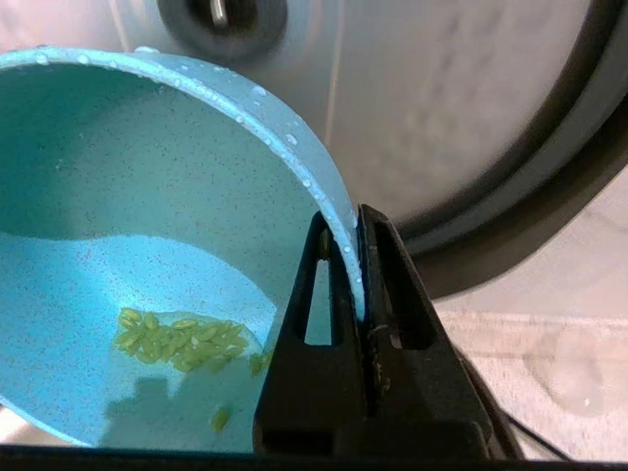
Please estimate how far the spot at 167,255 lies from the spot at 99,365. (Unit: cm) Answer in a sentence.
Measured in 3D, the distance from the spot at 167,255 to the spot at 99,365 is 5.4 centimeters.

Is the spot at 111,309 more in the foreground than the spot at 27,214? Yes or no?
no

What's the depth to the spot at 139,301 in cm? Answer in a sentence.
The camera sees the spot at 139,301 at a depth of 18.8 centimeters.

